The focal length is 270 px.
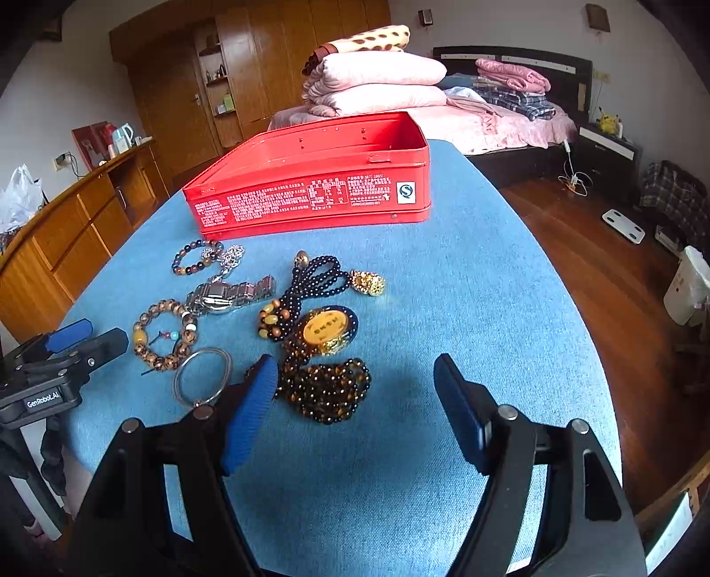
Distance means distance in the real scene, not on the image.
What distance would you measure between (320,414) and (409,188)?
0.183m

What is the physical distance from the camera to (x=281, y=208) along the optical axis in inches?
9.35

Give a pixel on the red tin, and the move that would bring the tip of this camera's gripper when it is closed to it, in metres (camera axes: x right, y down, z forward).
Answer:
[320,195], offset (-0.032, -0.120, 0.097)

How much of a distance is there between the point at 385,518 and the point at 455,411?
2.34 inches

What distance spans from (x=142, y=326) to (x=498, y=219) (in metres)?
0.341

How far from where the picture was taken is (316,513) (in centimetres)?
9.0

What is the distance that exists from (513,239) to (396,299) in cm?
12.4

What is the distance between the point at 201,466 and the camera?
0.159 feet

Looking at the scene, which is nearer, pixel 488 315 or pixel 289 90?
pixel 488 315

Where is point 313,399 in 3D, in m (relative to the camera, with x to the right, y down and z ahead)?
(-0.021, 0.052, 0.123)

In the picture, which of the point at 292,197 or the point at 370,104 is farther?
the point at 370,104

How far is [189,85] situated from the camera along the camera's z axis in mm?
2331

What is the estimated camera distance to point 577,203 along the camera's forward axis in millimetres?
1210

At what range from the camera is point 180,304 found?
19.3 cm

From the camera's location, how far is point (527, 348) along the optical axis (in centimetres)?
13.3

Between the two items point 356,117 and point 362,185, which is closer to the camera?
point 362,185

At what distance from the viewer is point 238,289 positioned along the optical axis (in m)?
0.193

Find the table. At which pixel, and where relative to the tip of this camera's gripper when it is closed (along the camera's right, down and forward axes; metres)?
[466,284], offset (0.074, -0.041, 0.047)

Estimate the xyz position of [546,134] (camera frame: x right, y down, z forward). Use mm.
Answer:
(1230, -1014, 1217)
